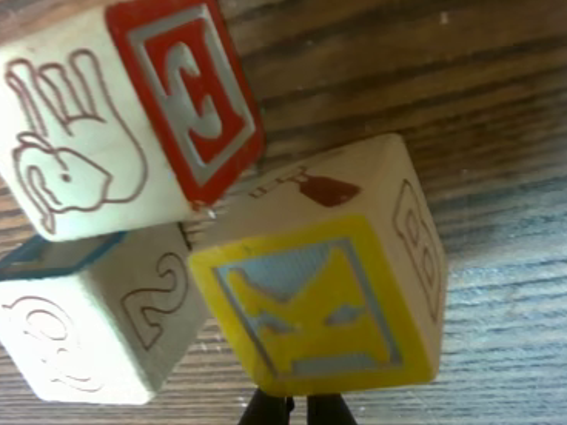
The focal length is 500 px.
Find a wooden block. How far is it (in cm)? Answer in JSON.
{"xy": [108, 110], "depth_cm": 6.5}
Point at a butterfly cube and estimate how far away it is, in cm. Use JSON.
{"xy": [88, 302], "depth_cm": 8.7}
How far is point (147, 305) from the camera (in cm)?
9.7
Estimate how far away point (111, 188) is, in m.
0.071
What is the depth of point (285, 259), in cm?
6.8
